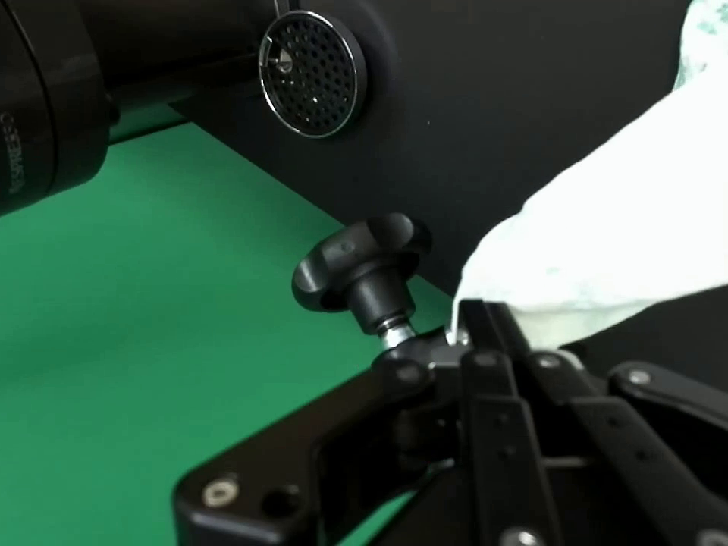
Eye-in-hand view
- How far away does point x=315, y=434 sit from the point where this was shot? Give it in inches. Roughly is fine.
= 4
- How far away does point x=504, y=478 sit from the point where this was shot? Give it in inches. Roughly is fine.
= 3
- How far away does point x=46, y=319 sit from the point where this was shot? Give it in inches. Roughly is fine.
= 22
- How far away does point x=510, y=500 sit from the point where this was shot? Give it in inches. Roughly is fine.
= 3
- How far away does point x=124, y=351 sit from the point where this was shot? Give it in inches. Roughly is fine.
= 22
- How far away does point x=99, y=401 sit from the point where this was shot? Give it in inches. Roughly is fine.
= 21
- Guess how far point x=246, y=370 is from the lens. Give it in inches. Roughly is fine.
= 24
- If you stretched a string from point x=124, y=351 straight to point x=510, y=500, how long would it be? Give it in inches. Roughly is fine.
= 22
